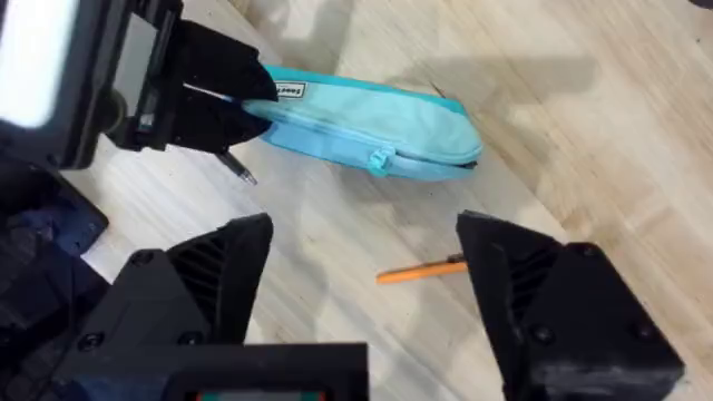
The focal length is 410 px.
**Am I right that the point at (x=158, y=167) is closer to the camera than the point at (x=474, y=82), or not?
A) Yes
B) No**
B

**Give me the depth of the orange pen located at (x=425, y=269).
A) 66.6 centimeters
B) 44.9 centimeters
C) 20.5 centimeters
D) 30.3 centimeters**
B

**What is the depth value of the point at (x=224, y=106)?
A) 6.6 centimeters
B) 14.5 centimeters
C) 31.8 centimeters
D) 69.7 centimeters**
C

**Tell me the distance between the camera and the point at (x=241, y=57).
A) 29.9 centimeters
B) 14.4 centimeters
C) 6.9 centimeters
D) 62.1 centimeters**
A

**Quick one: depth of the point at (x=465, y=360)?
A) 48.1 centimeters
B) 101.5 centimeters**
A

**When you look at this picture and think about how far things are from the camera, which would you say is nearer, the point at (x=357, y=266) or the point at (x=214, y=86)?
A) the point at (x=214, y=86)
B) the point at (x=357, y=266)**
A

